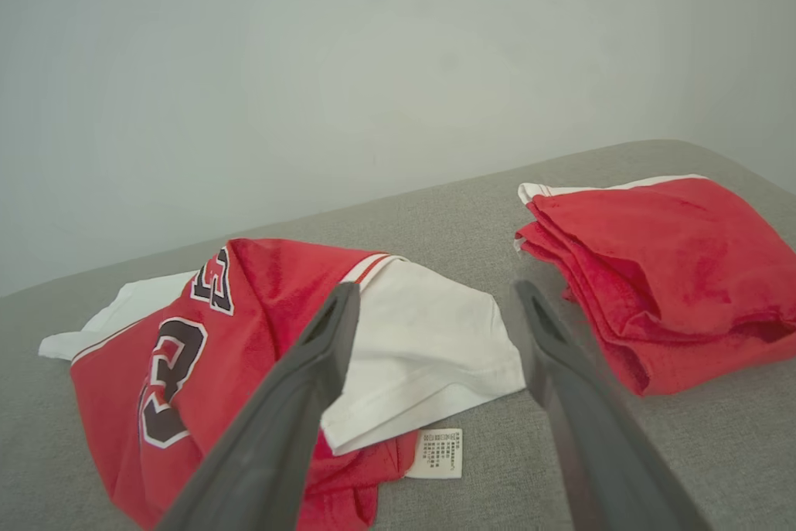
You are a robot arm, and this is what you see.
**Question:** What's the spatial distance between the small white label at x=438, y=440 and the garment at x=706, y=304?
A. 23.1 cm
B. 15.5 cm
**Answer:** B. 15.5 cm

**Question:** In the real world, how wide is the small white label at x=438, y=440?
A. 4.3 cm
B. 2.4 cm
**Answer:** B. 2.4 cm

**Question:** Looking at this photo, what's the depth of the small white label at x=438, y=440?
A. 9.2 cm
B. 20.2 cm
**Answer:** B. 20.2 cm

